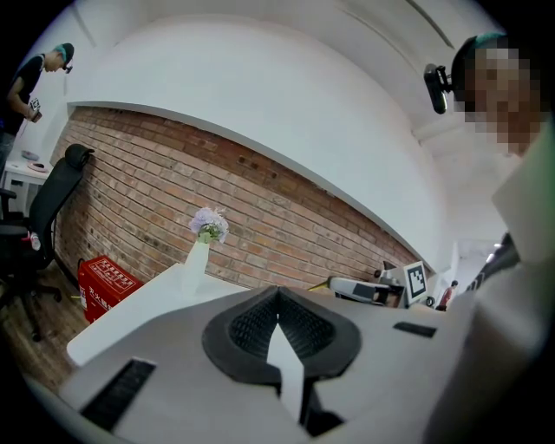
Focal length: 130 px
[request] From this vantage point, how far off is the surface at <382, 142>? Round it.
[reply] roughly 0.71 meters
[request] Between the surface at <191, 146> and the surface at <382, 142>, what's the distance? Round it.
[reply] roughly 1.25 meters
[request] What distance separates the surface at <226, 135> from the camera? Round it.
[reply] roughly 0.56 meters
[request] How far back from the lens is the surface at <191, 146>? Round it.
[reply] roughly 0.58 meters
